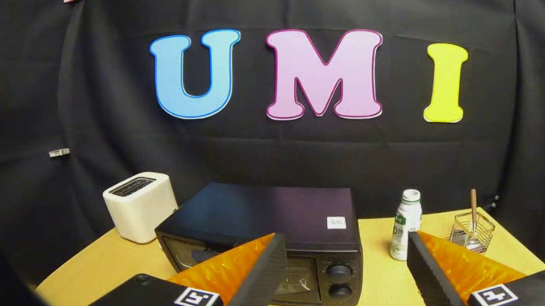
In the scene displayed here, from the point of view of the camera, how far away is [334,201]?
1.547ft

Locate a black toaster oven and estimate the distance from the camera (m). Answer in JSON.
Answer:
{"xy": [280, 228], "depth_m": 0.391}

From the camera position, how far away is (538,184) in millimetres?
601

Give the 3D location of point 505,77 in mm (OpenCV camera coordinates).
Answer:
(854, -316, 660)

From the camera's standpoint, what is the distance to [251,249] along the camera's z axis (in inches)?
5.37

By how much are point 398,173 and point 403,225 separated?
0.374 m

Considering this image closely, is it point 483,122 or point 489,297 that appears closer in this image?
point 489,297

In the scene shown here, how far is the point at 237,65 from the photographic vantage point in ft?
2.548

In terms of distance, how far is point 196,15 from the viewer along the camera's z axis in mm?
753

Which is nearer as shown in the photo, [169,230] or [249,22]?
[169,230]

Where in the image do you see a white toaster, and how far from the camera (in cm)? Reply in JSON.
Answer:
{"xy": [139, 206], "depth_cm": 60.2}

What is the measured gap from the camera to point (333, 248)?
0.324m

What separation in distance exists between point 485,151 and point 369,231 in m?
0.589

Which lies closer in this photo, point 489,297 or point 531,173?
point 489,297

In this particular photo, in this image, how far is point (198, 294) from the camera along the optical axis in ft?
0.272

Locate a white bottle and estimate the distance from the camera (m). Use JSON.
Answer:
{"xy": [405, 224], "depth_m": 0.468}

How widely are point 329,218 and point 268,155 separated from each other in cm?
44.9

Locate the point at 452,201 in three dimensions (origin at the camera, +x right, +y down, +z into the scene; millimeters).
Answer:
(654, 231, 805)

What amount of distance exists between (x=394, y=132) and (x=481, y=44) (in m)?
0.523

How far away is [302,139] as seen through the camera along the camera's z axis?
2.642 feet
